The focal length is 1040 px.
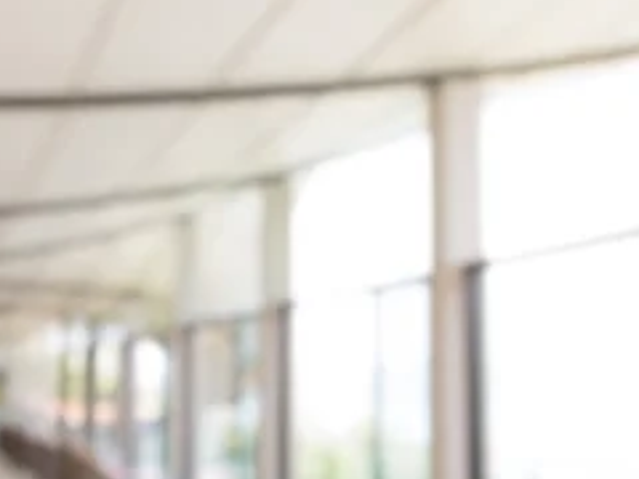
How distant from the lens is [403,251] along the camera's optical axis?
8.21 m

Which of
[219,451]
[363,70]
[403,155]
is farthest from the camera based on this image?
[219,451]

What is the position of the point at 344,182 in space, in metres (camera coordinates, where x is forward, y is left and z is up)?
(9.76, -0.22, 0.52)

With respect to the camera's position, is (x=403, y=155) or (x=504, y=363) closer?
(x=504, y=363)

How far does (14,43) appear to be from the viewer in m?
5.43

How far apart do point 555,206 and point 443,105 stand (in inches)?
42.1

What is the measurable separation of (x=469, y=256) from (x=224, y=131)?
2189mm

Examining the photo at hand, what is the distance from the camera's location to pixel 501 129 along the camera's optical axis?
8000mm

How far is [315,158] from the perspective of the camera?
9650mm

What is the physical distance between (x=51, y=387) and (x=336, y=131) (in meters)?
17.2

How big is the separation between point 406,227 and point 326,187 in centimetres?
195

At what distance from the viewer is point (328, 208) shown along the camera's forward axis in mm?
9952

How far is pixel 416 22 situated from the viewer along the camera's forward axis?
5.98 metres

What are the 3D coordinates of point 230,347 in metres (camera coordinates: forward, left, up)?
(12.52, 1.08, -1.30)

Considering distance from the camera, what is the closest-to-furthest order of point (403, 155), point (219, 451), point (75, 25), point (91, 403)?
point (75, 25) < point (403, 155) < point (219, 451) < point (91, 403)

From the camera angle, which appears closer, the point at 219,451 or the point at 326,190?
the point at 326,190

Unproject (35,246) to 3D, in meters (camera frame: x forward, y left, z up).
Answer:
(13.15, 3.66, -0.08)

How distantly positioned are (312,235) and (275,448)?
84.5 inches

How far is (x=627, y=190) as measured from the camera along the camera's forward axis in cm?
606

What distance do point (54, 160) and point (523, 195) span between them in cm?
366

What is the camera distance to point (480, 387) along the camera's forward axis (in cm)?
708

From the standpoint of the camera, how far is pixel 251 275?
11472mm

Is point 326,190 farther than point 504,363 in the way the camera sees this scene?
Yes
